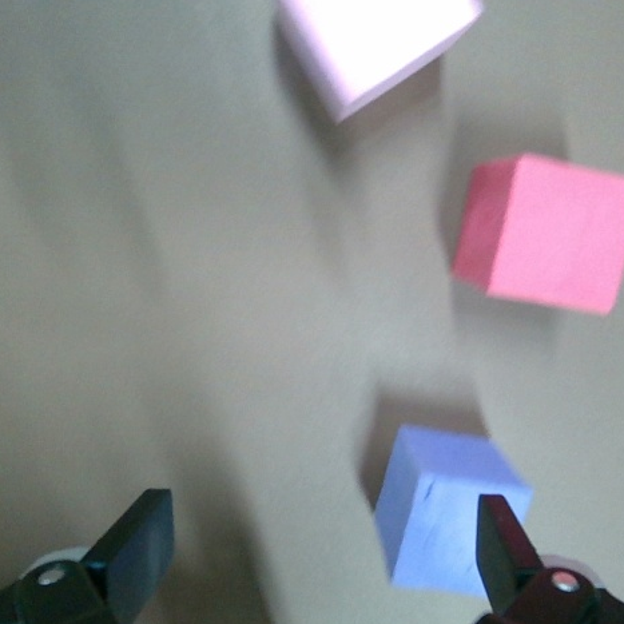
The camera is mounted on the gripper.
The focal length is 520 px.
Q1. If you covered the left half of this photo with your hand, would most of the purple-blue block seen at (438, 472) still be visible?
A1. yes

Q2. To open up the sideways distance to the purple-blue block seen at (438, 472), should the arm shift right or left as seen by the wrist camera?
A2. left

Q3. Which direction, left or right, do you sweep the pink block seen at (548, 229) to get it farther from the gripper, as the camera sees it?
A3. right

